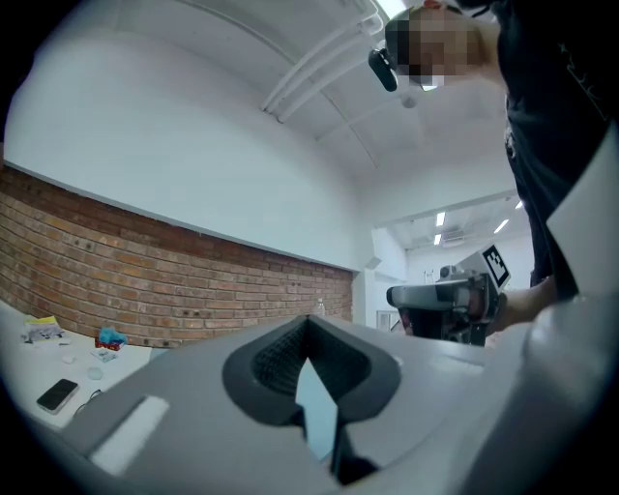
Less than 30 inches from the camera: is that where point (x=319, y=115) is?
No
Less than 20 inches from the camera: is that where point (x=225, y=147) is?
No
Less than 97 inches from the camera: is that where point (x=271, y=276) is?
Yes
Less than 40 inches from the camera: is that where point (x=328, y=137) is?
No
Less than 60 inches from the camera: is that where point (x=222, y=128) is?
Yes
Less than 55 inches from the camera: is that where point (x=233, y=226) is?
Yes
